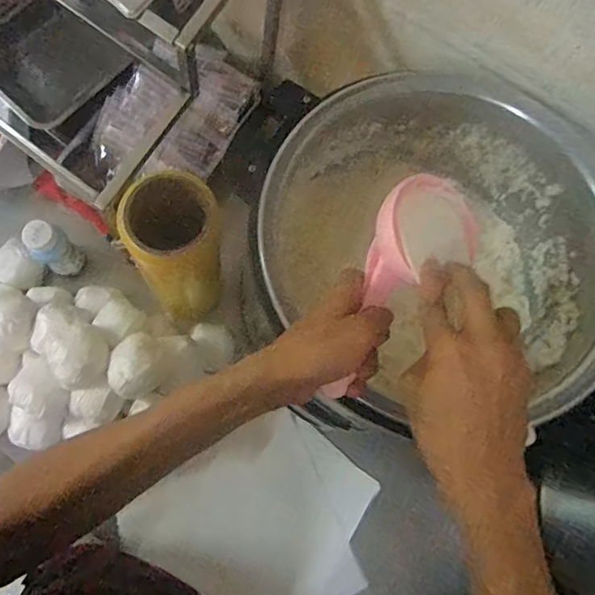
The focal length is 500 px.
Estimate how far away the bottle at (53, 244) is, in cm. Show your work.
Edge pixels: (22, 228), (84, 267)
Real span ≈ 10.5 cm
Apparent span = √((84 - 22)² + (267 - 228)²) = 73 px
Depth = focal length × real span / apparent span = 500 × 10.5 / 73 = 71.9 cm
